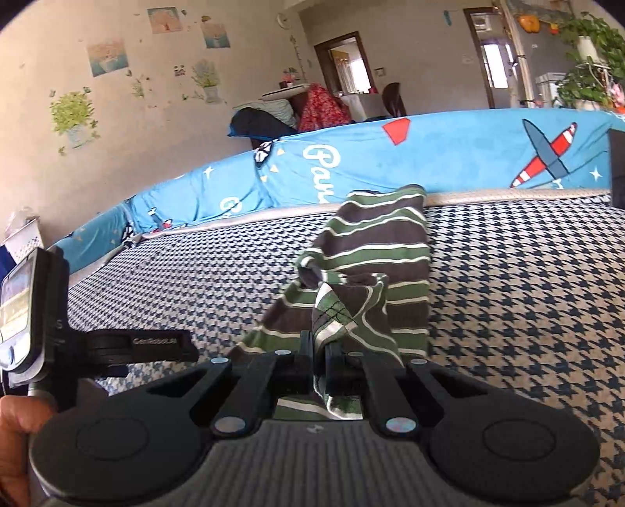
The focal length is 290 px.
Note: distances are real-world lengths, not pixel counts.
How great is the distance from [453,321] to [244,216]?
0.59 meters

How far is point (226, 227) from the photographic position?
2.417 ft

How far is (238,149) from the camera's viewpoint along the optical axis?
2.34 meters

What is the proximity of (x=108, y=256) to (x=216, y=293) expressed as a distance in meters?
0.71

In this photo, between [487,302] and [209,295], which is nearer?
[487,302]

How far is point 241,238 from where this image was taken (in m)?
0.62

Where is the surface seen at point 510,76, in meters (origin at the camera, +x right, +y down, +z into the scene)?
(1.839, -1.831, 1.796)

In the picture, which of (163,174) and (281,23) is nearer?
(163,174)

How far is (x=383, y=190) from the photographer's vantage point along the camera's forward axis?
1.835 feet

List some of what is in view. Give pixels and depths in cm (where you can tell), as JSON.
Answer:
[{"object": "phone", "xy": [17, 312]}, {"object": "bright blue cover", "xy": [449, 155], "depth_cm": 47.9}, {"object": "striped garment", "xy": [367, 273], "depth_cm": 34.8}, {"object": "houndstooth-covered sofa seat", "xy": [527, 293], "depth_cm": 23.8}]

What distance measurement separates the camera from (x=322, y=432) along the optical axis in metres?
0.05

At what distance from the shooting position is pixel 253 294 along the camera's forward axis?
0.41m

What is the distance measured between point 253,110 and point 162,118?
28.03 inches

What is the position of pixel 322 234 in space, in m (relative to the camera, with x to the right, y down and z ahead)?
(0.011, -0.052, 0.422)

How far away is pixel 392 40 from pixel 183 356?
4730 mm

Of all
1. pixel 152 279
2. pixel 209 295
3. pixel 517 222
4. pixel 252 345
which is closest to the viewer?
pixel 252 345

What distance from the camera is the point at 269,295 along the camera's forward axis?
397mm

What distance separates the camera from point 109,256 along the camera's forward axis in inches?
33.67
